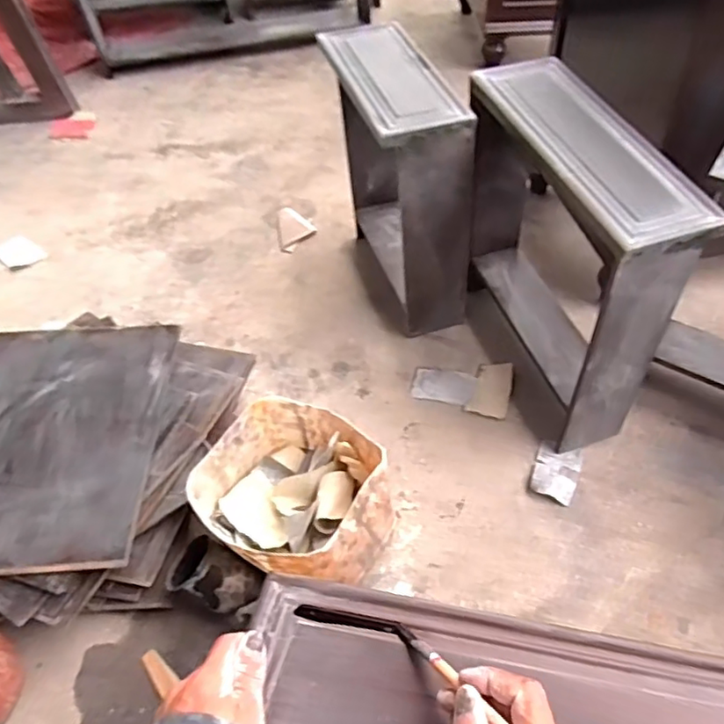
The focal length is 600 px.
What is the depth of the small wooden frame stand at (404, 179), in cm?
102.3
